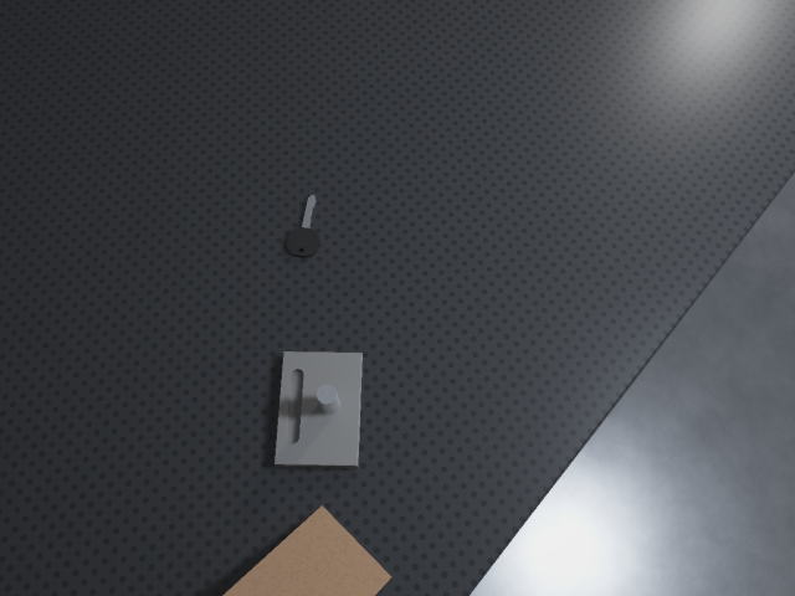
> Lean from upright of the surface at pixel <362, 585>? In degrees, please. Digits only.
67
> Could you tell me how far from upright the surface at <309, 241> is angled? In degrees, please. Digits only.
89
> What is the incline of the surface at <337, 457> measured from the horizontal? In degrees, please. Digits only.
0
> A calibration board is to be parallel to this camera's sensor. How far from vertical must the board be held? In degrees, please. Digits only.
67
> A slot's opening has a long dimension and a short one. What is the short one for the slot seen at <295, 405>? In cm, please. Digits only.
0.9
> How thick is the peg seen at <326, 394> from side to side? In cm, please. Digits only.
1.3
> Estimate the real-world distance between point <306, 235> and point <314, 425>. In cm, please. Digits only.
14.7
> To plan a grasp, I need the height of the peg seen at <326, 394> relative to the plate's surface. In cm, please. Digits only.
2.8
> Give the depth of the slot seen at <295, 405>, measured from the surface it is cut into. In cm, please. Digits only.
0.4
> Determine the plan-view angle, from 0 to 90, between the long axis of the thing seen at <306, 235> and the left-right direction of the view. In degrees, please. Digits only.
82
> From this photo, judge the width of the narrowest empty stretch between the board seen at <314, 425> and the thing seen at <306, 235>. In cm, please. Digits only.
7.7
